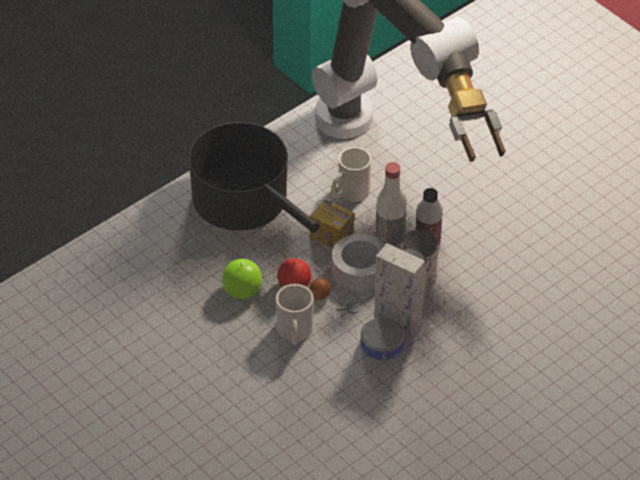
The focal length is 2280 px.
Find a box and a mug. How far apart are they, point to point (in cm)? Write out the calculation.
Box: at (399, 288), depth ≈ 433.4 cm
Mug: at (294, 312), depth ≈ 434.3 cm
Gap in the image plane ≈ 20.5 cm
Depth gap = 434.3 - 433.4 = 0.9 cm
Straight-line distance = sqrt(gap in the image plane^2 + depth gap^2) = sqrt(20.5^2 + 0.9^2) = 20.5 cm
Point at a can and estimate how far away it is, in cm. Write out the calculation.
Location: (382, 338)
Opposite edges: (360, 339), (404, 339)
Span in the image = 404 - 360 = 44 px
Physical span ≈ 8.4 cm
Depth = focal length * physical span / span in the image = 2280 * 8.4 / 44 = 435.3 cm
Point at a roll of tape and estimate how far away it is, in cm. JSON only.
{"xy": [353, 250], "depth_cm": 454.0}
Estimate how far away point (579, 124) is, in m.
4.82
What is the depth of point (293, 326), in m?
4.34
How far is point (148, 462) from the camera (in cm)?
420.5
